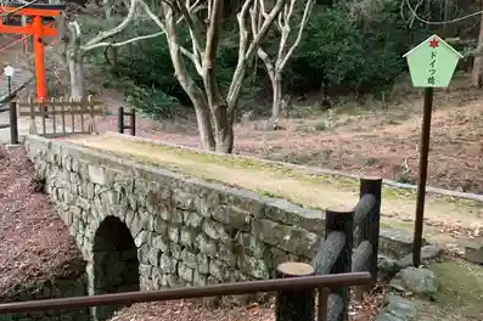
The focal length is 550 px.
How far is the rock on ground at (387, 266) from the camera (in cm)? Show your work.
Opposite edges: (385, 256), (385, 280)
Physical size: about 18.0 cm
Size in the image = 280 - 256 = 24 px
Distance from the camera = focal length * physical size / size in the image = 550 * 18.0 / 24 = 412.5 cm
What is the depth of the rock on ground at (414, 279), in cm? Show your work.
Opposite edges: (391, 279), (438, 289)
Physical size: about 33.1 cm
Size in the image = sqrt((438 - 391)^2 + (289 - 279)^2) = 48 px
Distance from the camera = focal length * physical size / size in the image = 550 * 33.1 / 48 = 379.3 cm
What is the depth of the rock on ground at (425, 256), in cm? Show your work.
Opposite edges: (395, 262), (443, 248)
Physical size: about 38.7 cm
Size in the image = sqrt((443 - 395)^2 + (262 - 248)^2) = 50 px
Distance from the camera = focal length * physical size / size in the image = 550 * 38.7 / 50 = 425.7 cm
